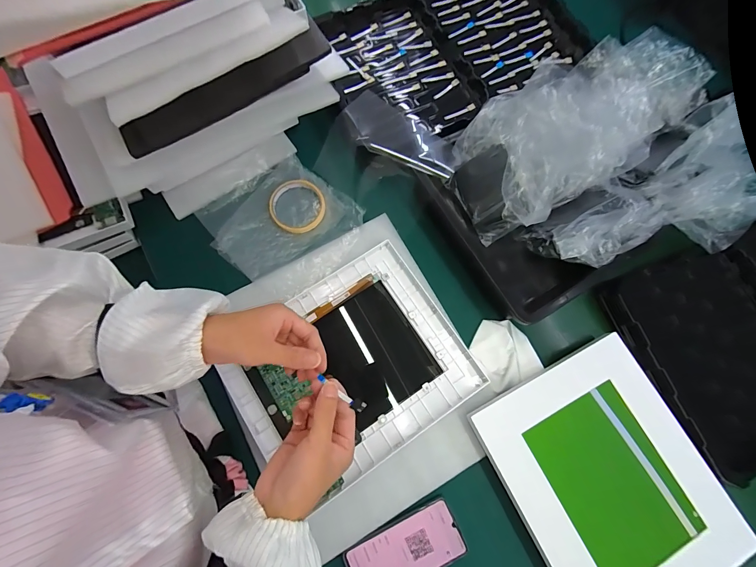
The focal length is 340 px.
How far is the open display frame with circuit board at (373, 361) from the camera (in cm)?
47.8
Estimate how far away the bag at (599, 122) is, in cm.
51.2
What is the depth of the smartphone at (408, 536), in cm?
43.2
